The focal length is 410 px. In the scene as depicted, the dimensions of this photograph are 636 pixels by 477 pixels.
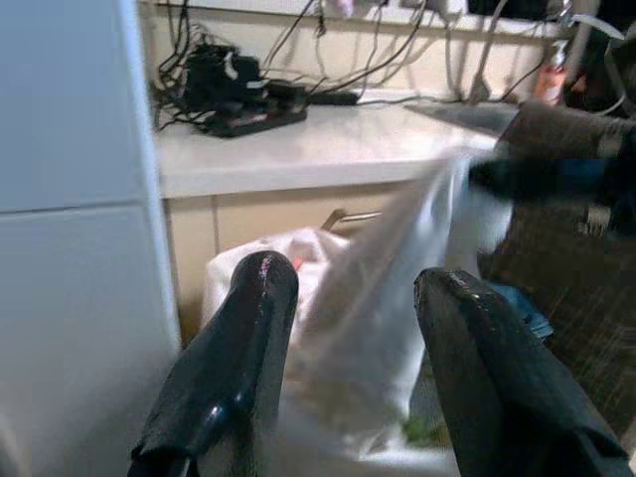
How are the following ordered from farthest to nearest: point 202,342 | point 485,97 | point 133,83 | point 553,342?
1. point 485,97
2. point 553,342
3. point 133,83
4. point 202,342

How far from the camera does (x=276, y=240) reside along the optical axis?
19.21 inches

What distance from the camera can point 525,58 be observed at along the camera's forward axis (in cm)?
111.9

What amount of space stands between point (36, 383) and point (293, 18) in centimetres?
81.1

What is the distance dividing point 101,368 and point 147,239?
0.110m

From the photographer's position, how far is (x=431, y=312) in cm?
9.4

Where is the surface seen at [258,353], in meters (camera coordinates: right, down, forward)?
(-0.010, 0.018, 0.065)

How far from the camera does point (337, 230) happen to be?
0.609 metres

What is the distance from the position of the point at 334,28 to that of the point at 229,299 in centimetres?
93.4

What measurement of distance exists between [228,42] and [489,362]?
905 mm

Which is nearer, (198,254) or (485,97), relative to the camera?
(198,254)

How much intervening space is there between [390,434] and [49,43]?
0.298 meters

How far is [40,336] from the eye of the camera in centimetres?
26.4

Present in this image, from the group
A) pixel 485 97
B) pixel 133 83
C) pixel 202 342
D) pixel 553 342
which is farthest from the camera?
pixel 485 97

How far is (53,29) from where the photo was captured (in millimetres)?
198

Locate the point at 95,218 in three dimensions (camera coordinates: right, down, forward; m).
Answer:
(-0.138, -0.012, 0.246)

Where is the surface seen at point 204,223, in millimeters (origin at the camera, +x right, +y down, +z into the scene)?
(-148, -19, 514)

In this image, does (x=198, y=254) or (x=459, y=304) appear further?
(x=198, y=254)

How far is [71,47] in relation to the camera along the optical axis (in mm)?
204

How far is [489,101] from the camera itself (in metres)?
1.009

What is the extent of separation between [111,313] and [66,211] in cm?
8.1

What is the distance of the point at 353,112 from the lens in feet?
2.671

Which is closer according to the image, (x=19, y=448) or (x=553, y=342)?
(x=19, y=448)
